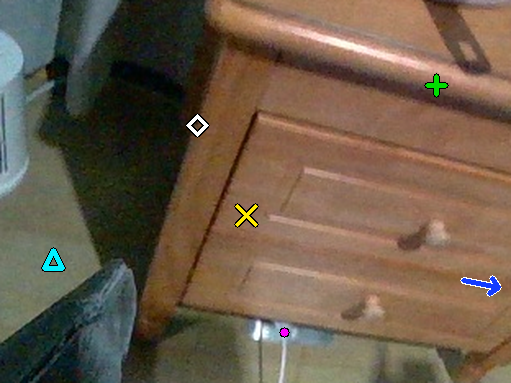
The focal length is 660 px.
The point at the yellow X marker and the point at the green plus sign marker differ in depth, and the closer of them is the point at the green plus sign marker.
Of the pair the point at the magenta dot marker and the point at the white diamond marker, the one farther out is the point at the magenta dot marker.
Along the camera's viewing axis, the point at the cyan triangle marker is 32 inches out.
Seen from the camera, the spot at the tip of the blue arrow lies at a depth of 25 inches.
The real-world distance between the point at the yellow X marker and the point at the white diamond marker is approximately 4 inches.
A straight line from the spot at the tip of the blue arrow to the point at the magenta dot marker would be 11 inches long.
